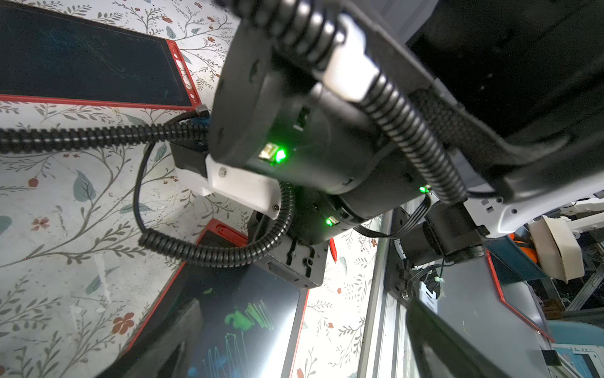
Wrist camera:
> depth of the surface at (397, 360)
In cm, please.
Its depth is about 29 centimetres.
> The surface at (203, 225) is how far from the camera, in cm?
24 centimetres or so.
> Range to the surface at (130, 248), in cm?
Maybe 19 centimetres.
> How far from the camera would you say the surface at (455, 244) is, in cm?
Roughly 30 centimetres from the viewpoint.
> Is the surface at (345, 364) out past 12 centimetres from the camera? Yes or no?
Yes
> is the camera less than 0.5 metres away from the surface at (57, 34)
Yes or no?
Yes
